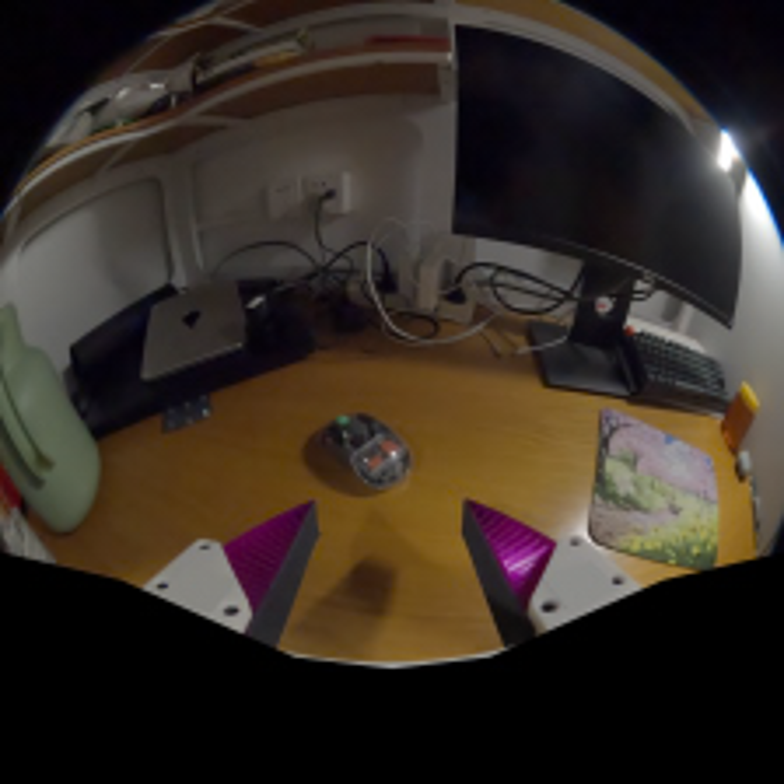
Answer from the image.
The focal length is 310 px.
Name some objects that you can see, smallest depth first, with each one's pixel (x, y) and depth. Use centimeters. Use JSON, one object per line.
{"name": "transparent computer mouse", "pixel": [362, 442], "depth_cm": 27.7}
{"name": "white wall socket", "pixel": [337, 180], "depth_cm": 46.9}
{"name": "white wall socket", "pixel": [285, 197], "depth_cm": 49.6}

